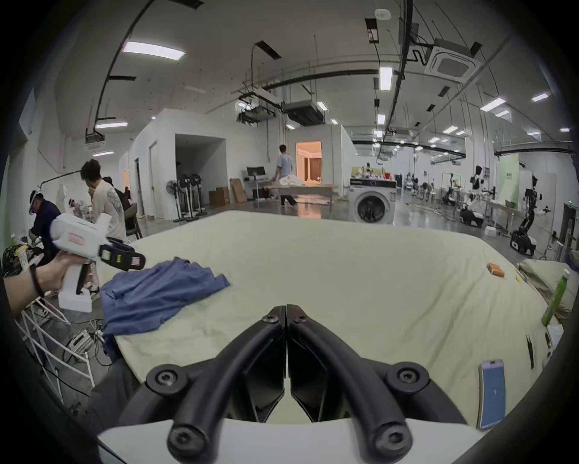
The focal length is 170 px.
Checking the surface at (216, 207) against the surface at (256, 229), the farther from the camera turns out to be the surface at (216, 207).
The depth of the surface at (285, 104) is 5.2 m.
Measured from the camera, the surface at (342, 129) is 6.2 m away.
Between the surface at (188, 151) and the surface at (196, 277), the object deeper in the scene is the surface at (188, 151).
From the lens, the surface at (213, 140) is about 5.1 m away.
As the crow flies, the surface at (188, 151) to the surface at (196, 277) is 7.5 m.
